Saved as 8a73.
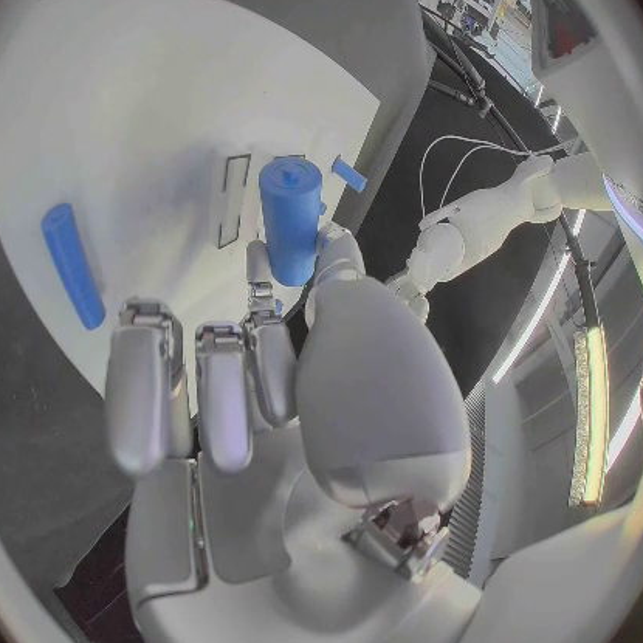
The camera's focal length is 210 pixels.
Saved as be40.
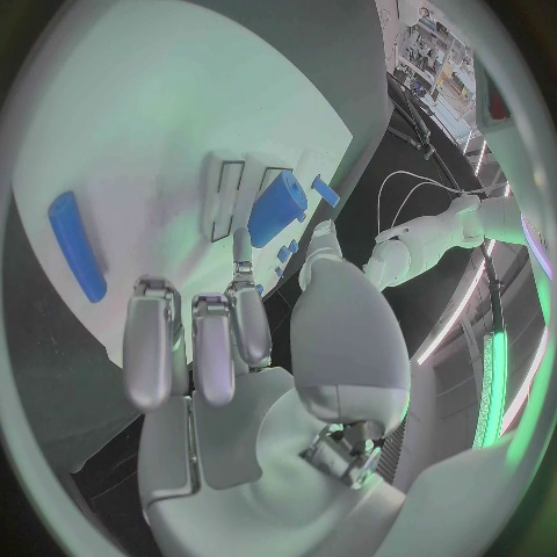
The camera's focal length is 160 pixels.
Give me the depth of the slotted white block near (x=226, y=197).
106 mm
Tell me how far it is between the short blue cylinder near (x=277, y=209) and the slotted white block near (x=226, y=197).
39 mm
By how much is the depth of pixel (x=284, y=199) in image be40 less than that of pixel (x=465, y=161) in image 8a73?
395 mm
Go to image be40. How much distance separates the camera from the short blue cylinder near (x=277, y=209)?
114 mm
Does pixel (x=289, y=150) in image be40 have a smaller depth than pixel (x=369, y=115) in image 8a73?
Yep
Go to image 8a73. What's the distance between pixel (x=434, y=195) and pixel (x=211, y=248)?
705 mm
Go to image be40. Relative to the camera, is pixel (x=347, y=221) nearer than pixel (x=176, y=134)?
Nope
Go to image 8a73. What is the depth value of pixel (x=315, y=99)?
132 mm
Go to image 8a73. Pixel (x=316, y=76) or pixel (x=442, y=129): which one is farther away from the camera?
Pixel (x=442, y=129)
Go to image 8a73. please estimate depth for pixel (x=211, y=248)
138 mm
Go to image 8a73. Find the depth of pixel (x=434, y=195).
589 mm
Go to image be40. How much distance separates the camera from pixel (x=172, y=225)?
91 mm
